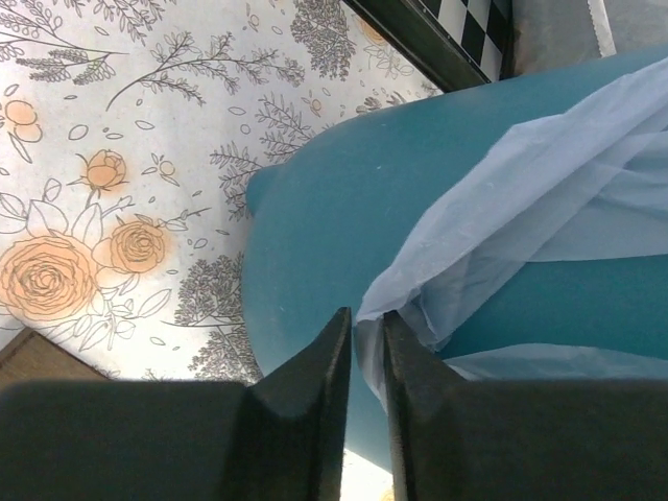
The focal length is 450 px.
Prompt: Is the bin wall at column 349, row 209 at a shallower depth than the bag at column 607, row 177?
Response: nope

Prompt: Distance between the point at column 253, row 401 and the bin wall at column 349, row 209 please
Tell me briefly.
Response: That's roughly 0.134 m.

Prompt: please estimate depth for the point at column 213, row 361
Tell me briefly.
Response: Roughly 0.268 m from the viewpoint.

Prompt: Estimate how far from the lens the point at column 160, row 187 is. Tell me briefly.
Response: Around 0.244 m.

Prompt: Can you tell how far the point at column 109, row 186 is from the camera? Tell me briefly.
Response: Close to 0.227 m.

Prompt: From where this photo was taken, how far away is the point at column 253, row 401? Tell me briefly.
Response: Looks like 0.040 m.

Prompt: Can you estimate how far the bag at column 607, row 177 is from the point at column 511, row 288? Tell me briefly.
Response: Estimated: 0.036 m.

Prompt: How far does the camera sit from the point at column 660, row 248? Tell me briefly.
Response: It's roughly 0.096 m from the lens.

